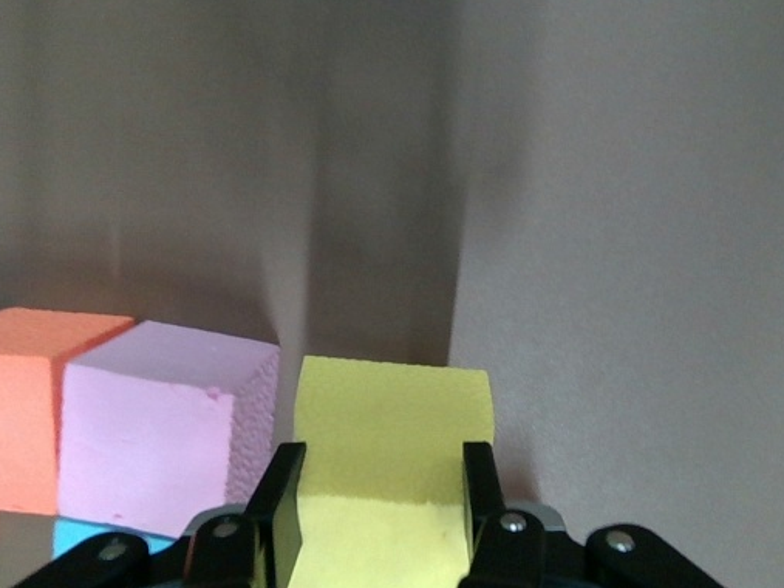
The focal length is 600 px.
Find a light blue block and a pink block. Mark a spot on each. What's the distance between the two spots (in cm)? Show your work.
Light blue block: pixel (71, 528), depth ≈ 22.3 cm
Pink block: pixel (167, 404), depth ≈ 21.3 cm
Offset in the image plane ≈ 6.4 cm
Depth offset = 22.3 - 21.3 = 1.0 cm
Distance = √(offset in the image plane² + depth offset²) = √(6.4² + 1.0²) = 6.5 cm
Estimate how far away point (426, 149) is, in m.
0.254
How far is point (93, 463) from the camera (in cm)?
21.7
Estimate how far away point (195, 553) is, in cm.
10.7
